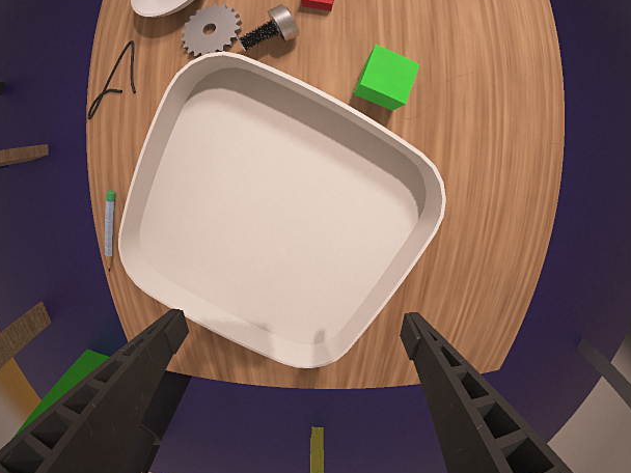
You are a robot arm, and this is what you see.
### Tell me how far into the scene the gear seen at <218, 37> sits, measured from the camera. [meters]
0.164 m

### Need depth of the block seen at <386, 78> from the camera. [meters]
0.154 m

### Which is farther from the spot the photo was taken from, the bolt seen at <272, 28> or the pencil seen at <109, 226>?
the pencil

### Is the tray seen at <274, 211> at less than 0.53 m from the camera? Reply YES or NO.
YES

